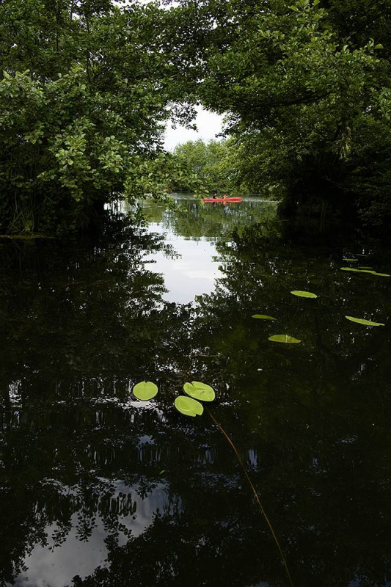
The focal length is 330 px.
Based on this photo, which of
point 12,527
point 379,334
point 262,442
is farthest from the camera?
point 379,334

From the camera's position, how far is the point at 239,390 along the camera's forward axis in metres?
2.29

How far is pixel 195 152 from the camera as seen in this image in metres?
78.2

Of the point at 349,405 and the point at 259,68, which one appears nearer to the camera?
the point at 349,405

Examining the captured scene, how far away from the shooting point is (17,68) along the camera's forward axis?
6582 millimetres

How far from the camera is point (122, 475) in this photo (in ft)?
5.12

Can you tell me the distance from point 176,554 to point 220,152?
64.1 ft

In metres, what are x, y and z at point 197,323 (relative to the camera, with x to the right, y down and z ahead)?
(0.02, 0.31, 3.49)

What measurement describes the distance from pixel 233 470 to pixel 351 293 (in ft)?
12.4

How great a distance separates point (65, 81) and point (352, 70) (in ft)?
15.1

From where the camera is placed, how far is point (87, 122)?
205 inches

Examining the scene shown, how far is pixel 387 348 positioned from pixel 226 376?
1.65 metres

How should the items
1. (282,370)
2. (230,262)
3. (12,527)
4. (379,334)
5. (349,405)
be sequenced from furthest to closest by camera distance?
(230,262), (379,334), (282,370), (349,405), (12,527)

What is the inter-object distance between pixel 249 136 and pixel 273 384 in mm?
15191

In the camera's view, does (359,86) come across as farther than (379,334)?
Yes

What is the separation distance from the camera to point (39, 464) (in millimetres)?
1589

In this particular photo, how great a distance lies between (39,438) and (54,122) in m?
5.55

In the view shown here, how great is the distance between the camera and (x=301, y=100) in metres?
7.67

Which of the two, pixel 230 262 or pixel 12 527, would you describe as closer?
pixel 12 527

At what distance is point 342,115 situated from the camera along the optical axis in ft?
26.5

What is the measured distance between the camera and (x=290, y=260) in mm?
6719

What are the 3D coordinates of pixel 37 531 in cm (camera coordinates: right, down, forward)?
(-62, 93, 128)

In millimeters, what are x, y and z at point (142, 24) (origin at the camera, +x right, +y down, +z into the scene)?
(-1134, -5771, 7086)
